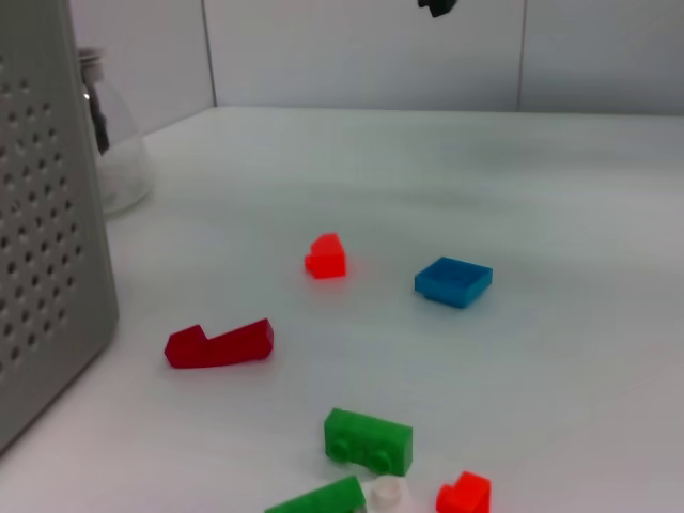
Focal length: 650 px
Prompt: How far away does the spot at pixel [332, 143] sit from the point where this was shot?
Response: 26.4 in

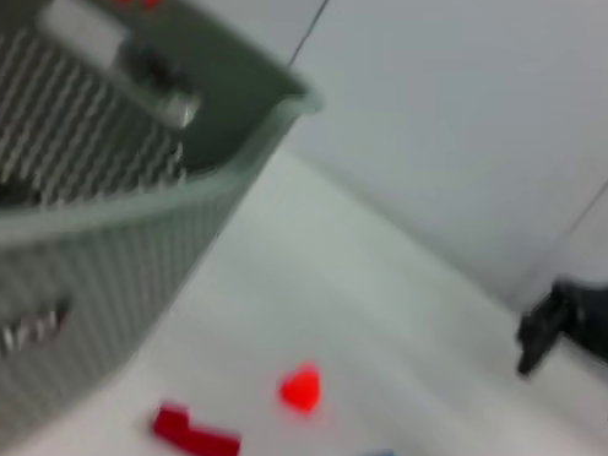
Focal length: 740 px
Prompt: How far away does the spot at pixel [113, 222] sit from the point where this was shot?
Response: 8.9 in

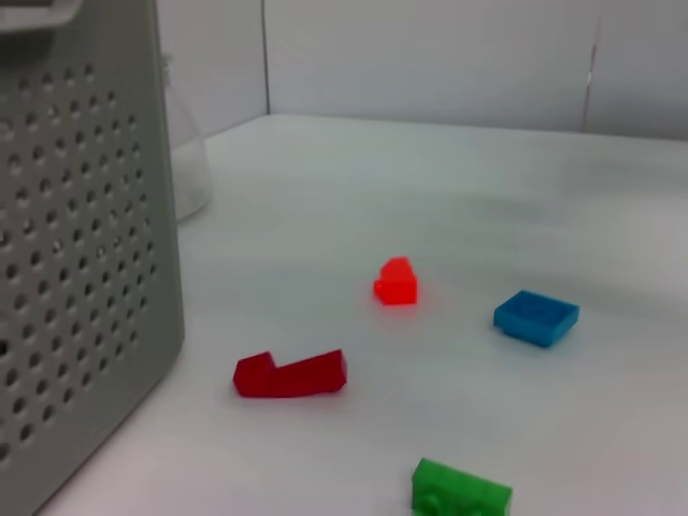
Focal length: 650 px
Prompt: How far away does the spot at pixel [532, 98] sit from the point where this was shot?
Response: 30.1 in

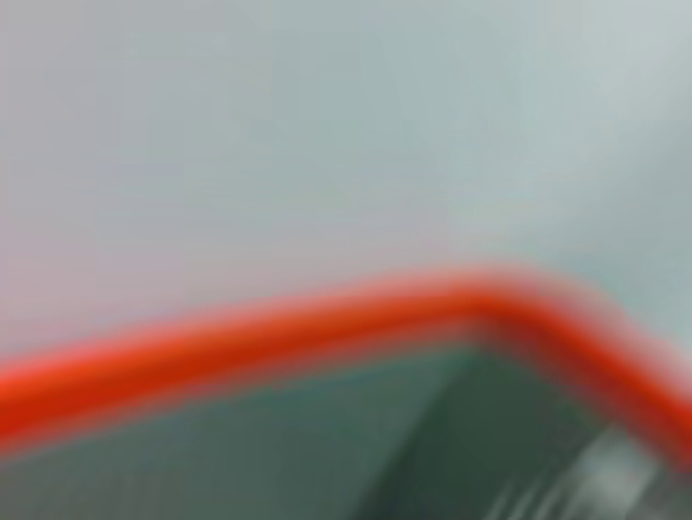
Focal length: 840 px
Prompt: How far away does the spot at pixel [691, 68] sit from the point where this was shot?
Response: 15.4 in

